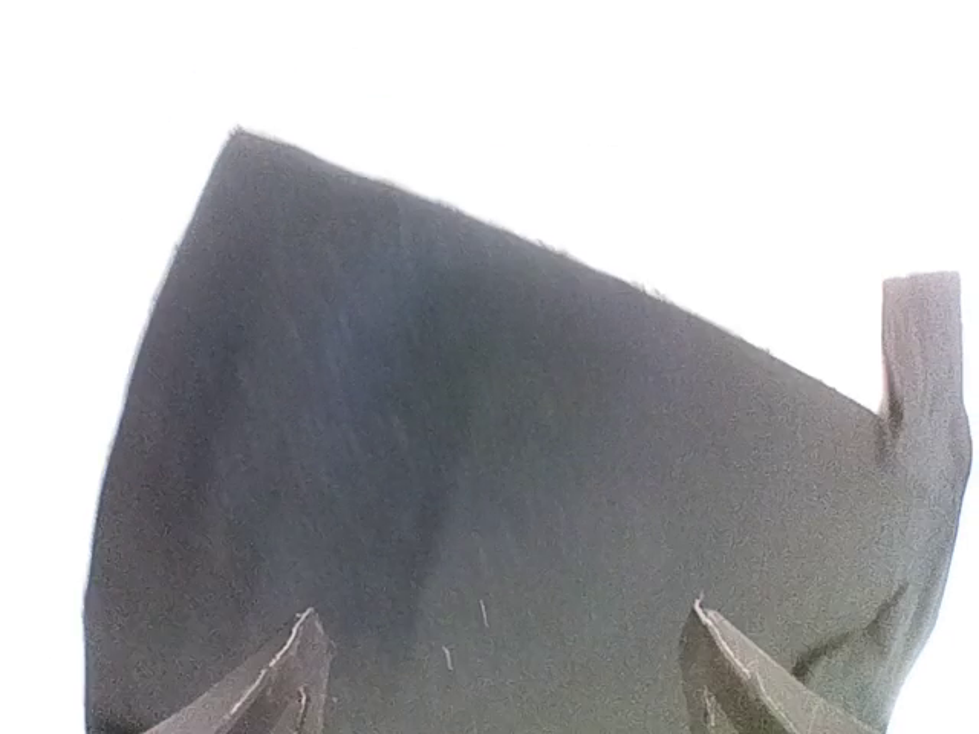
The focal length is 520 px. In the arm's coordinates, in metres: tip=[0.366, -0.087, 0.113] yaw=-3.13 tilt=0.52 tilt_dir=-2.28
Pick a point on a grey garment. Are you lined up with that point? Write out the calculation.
Grey garment: pixel (409, 424)
Going straight down, the gripper lands at: (407, 504)
Offset right in the picture ≈ 0.002 m
Offset up in the picture ≈ 0.032 m
Picture right, in the arm's axes = (cos(yaw), sin(yaw)) = (cos(-3.13), sin(-3.13)) = (-1.000, -0.012)
Picture up, in the arm's axes = (-sin(yaw), cos(yaw)) = (0.012, -1.000)
Move = offset right * picture right + offset up * picture up = 0.002 * (-1.000, -0.012) + 0.032 * (0.012, -1.000) = (-0.002, -0.032) m
Target = tip + move = (0.366, -0.087) + (-0.002, -0.032) = (0.364, -0.119) m
Length of the move = sqrt((-0.002)^2 + (-0.032)^2) = 0.032 m
Lined up (within 0.02 m)? 0.032 >= 0.02, so no
